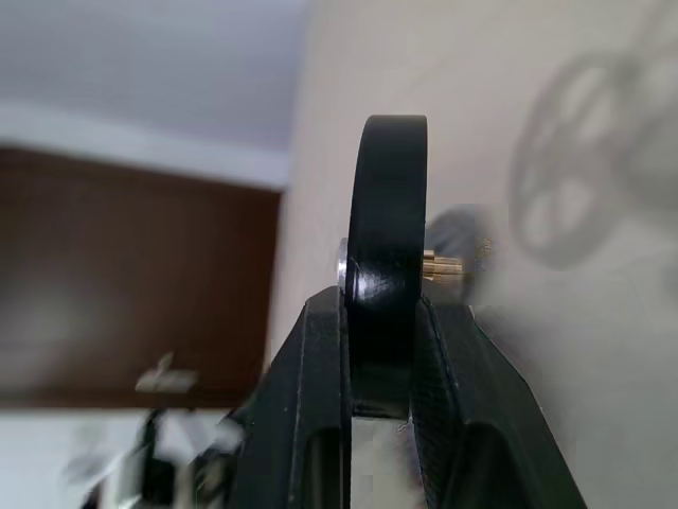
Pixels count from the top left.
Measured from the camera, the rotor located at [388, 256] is 8.5 centimetres away.
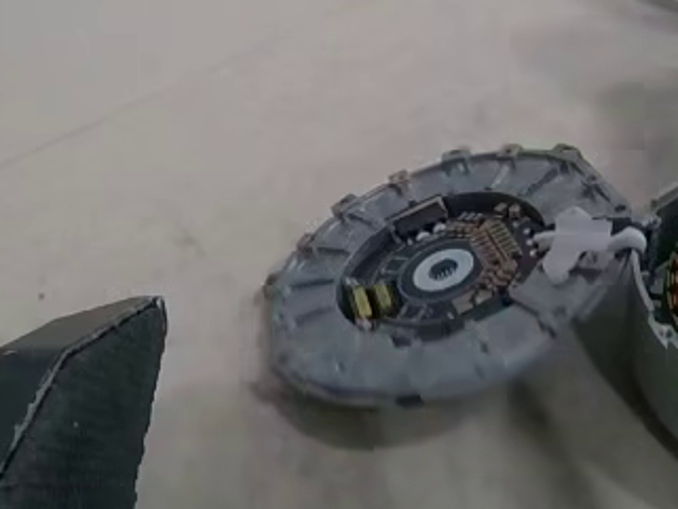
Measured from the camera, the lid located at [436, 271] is 17.9 centimetres away.
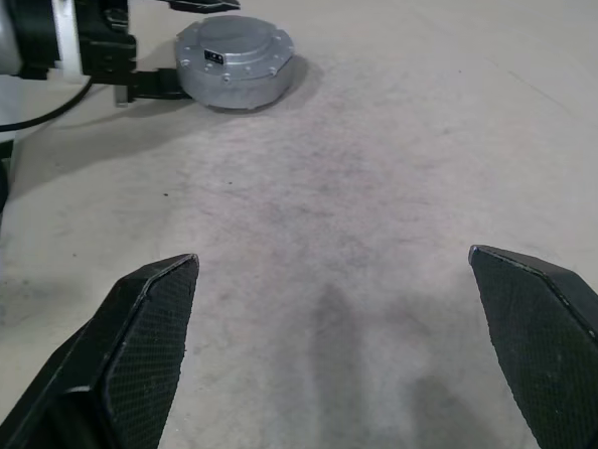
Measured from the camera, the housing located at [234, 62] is 29.1 centimetres away.
